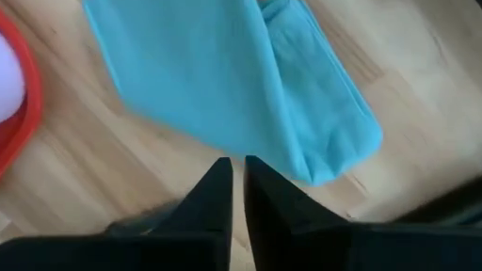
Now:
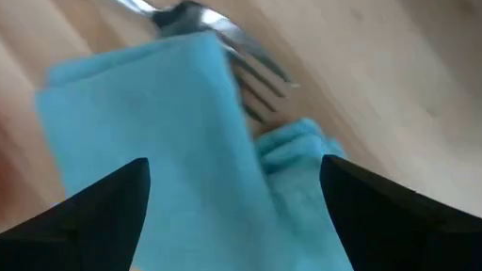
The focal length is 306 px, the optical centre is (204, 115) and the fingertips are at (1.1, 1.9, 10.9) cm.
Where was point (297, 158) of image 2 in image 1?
[279, 11]
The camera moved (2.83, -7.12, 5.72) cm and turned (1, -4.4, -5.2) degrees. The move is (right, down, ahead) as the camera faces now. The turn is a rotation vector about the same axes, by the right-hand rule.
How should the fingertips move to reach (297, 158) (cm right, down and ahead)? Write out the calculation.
Match in image 1: (279, 11)
Lens distortion: small
Corrected for the turn = (279, 11) rotated by (-1, 4.4, 5.2) degrees = (313, 23)
Shift in y = 23 - 158 = -135 px
Pixels from centre = 23 - 115 = -92 px
Depth = (focal length × move down - pixels from centre × move ahead) / shift = (306 × (-7.12) - (-92) × 5.72) / (-135) = (-2178.72 - (-526.24)) / (-135) = -1652.48 / (-135) = 12.2 cm
Right of the camera = (x - centre x) × depth / focal length = (297 - 204) × 12.2 / 306 = 3.7 cm
Down from the camera = (y - centre y) × depth / focal length = (158 - 115) × 12.2 / 306 = 1.7 cm
From the fingertips = (right, down, depth) - fingertips = (3.7, 1.7, 12.2) - (1.1, 1.9, 10.9) = (2.6, -0.2, 1.3) cm
Between the fingers? maybe
